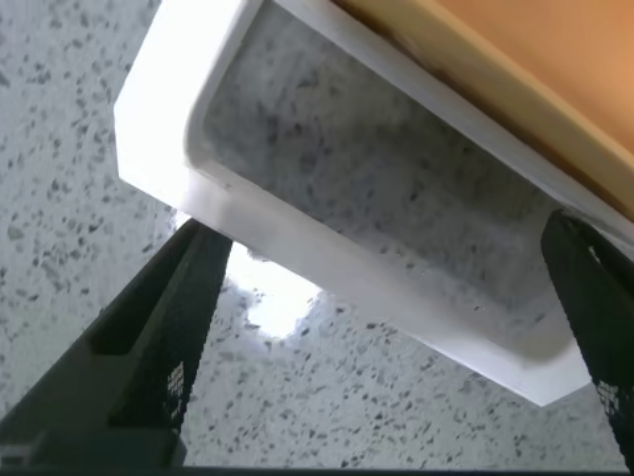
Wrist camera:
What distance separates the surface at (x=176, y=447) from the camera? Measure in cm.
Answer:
6.6 centimeters
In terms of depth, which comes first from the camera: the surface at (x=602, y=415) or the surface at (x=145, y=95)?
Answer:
the surface at (x=145, y=95)
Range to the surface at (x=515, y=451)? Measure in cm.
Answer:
17.8 centimeters
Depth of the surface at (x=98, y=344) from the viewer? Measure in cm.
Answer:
8.2 centimeters
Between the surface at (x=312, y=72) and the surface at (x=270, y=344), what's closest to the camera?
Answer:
the surface at (x=312, y=72)
